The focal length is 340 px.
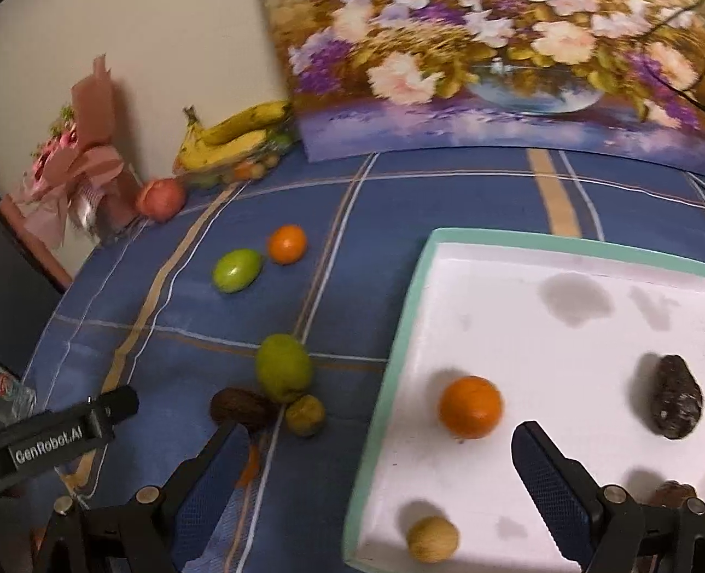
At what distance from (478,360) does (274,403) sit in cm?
14.3

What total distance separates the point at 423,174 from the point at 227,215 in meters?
0.255

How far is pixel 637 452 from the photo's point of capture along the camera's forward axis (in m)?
0.125

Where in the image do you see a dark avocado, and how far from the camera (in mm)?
[240, 407], 202 mm

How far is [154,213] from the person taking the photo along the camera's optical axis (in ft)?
1.590

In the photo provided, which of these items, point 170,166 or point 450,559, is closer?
point 450,559

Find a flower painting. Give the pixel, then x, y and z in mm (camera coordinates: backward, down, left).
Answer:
(495, 59), at (-298, -270, -154)

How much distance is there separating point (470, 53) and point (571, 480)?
0.411 meters

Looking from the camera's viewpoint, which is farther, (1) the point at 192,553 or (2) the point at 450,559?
(2) the point at 450,559

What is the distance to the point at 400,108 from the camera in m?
0.375

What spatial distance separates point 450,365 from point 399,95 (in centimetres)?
33.0

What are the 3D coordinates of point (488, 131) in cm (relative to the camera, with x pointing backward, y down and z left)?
(-35.7, -19.5, -16.0)

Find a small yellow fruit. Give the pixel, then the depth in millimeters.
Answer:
(433,539), 122 millimeters

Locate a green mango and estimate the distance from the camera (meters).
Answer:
(283, 366), 0.204 meters

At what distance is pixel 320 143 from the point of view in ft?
1.426

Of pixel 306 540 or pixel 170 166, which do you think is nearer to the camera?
pixel 306 540

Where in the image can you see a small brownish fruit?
(304, 416)

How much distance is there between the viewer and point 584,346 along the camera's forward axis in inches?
7.08

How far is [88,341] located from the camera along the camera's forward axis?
1.197 feet

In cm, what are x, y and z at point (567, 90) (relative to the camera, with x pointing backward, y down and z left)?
(-28.6, -24.3, -24.2)

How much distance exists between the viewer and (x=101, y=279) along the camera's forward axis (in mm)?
475

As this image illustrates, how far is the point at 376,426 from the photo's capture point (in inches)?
6.58
